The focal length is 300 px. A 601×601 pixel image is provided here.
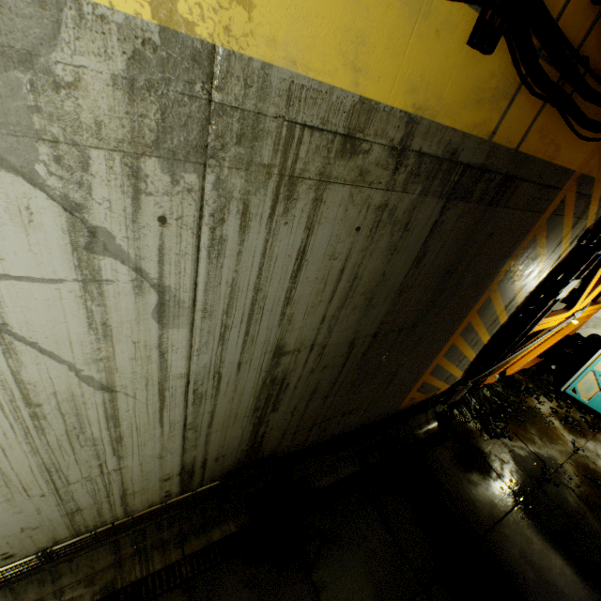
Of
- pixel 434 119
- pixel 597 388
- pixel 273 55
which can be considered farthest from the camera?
pixel 597 388

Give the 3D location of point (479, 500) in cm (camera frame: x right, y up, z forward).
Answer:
(341, -381, 573)

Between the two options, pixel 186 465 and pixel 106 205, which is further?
pixel 186 465

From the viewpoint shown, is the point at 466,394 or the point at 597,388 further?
the point at 597,388

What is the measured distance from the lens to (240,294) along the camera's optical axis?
2.16 meters

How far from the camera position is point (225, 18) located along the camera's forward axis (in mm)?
1219

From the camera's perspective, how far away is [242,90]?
140cm

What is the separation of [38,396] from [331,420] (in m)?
3.54

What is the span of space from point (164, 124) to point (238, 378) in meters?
2.09

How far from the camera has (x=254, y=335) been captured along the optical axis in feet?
8.23

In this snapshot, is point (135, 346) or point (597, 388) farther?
point (597, 388)

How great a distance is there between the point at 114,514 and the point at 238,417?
1733 mm

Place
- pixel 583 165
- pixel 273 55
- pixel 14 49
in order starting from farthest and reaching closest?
pixel 583 165
pixel 273 55
pixel 14 49

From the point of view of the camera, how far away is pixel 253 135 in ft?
5.05

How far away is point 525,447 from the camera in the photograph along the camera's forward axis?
7.08m

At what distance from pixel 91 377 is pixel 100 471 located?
1281 mm

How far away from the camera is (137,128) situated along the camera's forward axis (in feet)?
4.28

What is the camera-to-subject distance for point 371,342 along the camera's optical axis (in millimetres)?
3543

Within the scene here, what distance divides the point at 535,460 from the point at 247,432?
23.5 ft

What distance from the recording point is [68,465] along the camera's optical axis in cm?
244

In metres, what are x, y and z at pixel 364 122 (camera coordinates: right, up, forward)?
(0.38, 1.05, 1.78)

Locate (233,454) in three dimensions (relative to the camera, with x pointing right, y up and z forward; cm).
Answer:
(-83, -189, 369)

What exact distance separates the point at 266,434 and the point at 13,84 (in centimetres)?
370
